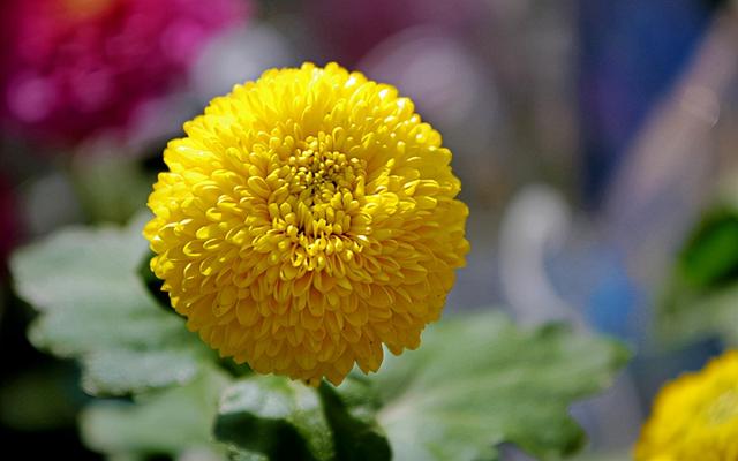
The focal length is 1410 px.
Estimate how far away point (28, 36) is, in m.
0.343
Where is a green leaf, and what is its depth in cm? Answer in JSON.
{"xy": [105, 311], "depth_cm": 24.4}
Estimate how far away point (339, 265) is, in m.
0.203
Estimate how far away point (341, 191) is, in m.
0.208
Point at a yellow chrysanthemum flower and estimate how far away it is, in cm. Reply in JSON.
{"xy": [308, 223], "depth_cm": 20.6}
